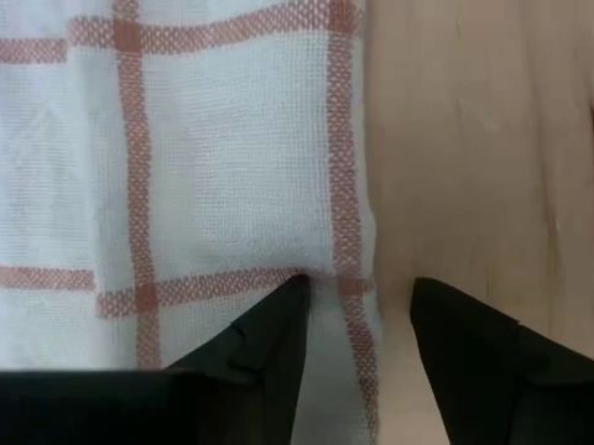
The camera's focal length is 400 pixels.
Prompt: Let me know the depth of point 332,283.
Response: 10.3 centimeters

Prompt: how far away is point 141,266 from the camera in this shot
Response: 11.3 centimeters

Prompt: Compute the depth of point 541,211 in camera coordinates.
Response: 9.3 centimeters

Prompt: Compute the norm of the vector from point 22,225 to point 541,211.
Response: 13.8 centimeters

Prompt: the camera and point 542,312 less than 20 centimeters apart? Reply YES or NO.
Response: YES

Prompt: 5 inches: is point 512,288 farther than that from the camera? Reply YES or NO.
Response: NO

